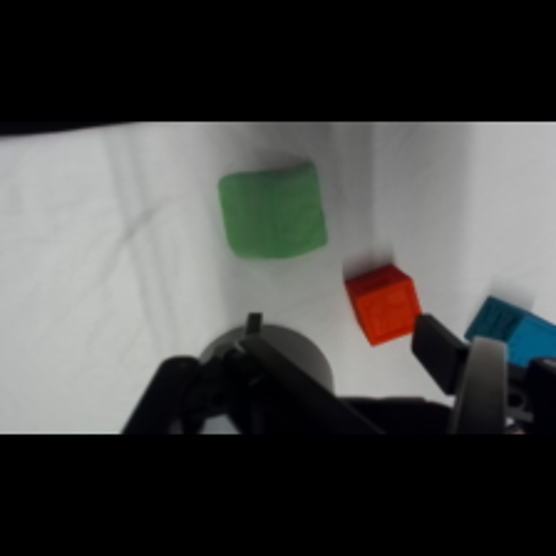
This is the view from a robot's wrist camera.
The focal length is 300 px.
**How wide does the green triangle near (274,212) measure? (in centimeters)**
9.5

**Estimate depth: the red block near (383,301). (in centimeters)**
28.5

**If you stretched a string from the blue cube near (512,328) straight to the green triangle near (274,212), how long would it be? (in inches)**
10.3

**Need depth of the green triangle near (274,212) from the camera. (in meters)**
0.281

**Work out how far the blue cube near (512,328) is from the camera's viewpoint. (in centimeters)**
29.7

